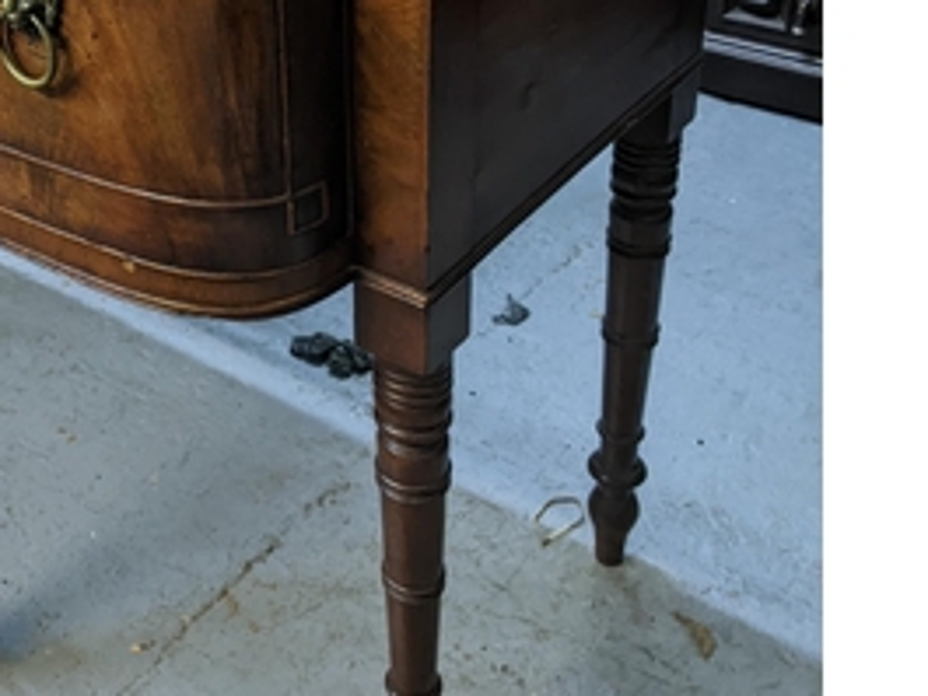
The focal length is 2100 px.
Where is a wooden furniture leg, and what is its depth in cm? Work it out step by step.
Pixel: (632, 313)
Opposite edges: (607, 564), (667, 99)
Apparent size = sqrt((667 - 607)^2 + (564 - 99)^2) = 469 px
True size ≈ 45.6 cm
Distance = focal length * true size / apparent size = 2100 * 45.6 / 469 = 204.2 cm
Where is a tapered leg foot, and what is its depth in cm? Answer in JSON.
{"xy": [411, 578], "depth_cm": 177.9}
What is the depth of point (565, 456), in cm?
241.2
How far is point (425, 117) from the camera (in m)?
1.511
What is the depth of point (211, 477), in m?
2.448
